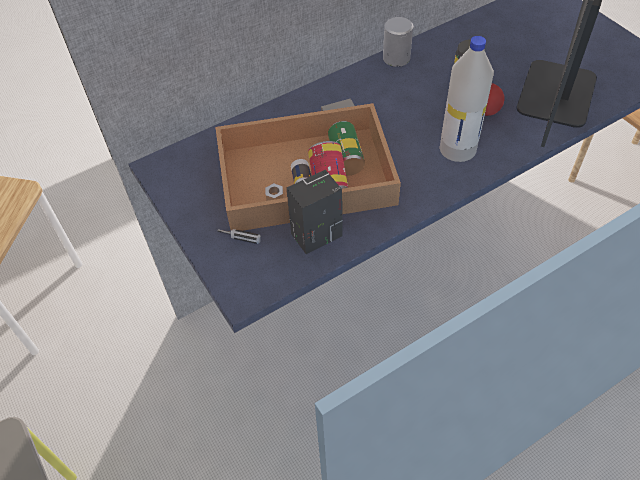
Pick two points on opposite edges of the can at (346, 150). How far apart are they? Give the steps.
Physical size ≈ 13.3 cm
Edges: (338, 122), (354, 174)
Size in the image = √((354 - 338)² + (174 - 122)²) = 54 px
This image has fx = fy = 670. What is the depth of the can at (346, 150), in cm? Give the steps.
Distance = focal length · physical size / size in the image = 670 · 13.3 / 54 = 165.0 cm
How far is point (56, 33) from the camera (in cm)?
349.5
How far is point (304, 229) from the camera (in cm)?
137.2
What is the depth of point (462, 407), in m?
1.298
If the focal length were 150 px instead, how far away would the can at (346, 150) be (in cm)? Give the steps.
Distance = focal length · physical size / size in the image = 150 · 13.3 / 54 = 36.9 cm
